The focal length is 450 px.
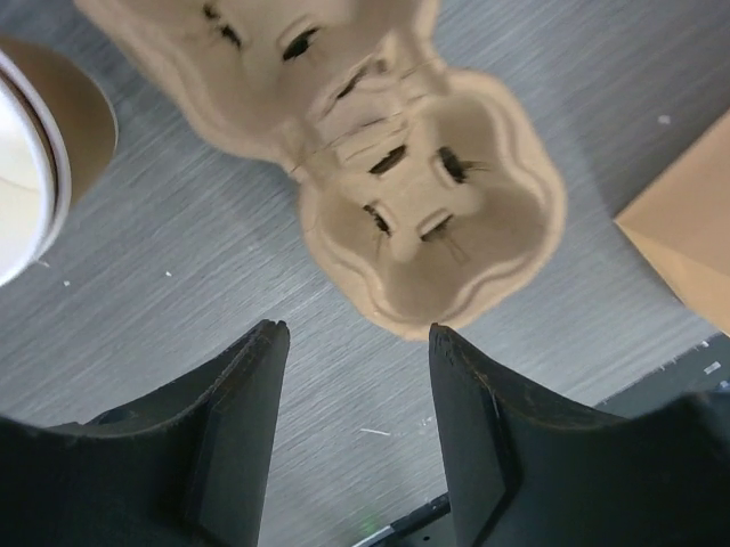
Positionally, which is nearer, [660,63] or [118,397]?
[660,63]

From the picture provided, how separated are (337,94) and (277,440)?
25.5 cm

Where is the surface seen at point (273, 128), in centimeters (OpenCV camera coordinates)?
(-3.6, -5.7, 17.2)

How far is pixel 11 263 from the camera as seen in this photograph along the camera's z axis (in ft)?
0.46

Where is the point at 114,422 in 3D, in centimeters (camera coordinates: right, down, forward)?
(-3.9, 2.3, 6.9)

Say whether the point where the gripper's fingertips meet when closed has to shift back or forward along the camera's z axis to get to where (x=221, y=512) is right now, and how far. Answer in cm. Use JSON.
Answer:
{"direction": "back", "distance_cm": 6.6}

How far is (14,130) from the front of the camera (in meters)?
0.12

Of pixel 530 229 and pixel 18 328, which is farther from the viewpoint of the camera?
pixel 18 328

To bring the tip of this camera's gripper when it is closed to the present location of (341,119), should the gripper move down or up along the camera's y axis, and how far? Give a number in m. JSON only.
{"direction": "up", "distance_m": 0.076}

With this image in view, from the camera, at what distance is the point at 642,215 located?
0.900 ft

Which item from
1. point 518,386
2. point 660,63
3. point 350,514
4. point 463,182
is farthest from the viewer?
point 350,514

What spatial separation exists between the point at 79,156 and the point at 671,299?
37.4 cm

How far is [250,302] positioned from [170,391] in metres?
0.19

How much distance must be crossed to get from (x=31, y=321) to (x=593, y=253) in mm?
354

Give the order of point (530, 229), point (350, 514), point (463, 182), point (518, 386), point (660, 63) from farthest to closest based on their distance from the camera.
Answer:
point (350, 514), point (660, 63), point (463, 182), point (530, 229), point (518, 386)

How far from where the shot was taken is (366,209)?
8.87 inches

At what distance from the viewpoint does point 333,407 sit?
0.32 metres

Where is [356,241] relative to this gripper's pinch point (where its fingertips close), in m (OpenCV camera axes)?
(-0.001, -0.034, 0.053)

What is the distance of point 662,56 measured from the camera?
248 mm

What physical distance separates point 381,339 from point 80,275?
18.5 cm

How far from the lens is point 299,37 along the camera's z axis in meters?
0.19

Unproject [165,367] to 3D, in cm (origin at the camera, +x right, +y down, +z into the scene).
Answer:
(-12.9, 5.9, 28.7)

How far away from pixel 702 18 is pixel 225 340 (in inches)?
13.02

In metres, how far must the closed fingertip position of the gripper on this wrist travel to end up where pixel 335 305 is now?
0.14

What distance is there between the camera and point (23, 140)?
12.6cm

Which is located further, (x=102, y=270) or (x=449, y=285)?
(x=102, y=270)

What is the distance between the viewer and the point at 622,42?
0.794ft
